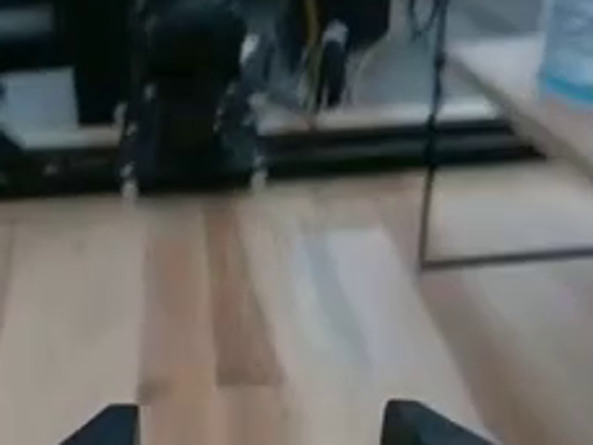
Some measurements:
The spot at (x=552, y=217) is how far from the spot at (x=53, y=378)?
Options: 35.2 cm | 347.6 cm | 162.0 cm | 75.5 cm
35.2 cm
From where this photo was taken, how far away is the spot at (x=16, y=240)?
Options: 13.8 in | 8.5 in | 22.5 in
22.5 in
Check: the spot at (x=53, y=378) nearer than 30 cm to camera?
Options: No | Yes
No
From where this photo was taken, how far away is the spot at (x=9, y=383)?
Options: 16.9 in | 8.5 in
16.9 in
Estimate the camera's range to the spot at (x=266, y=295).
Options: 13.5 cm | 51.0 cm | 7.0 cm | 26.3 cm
51.0 cm
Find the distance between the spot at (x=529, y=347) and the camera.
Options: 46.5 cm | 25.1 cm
46.5 cm
